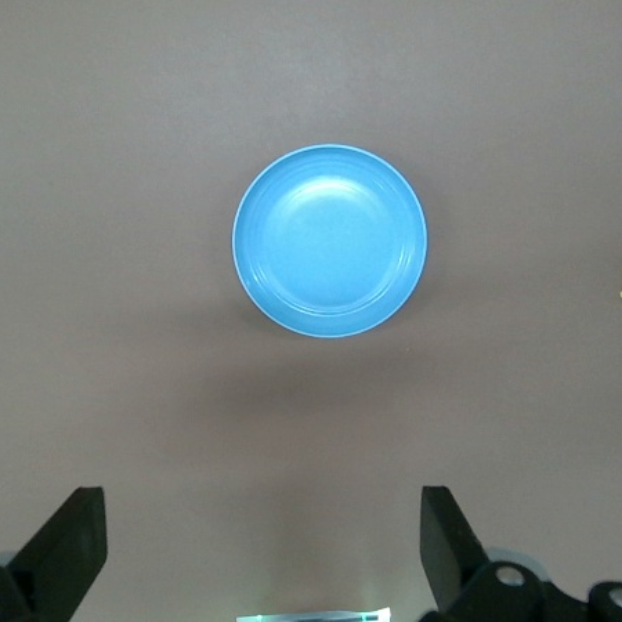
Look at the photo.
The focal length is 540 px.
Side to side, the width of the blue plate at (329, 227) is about 197 mm.
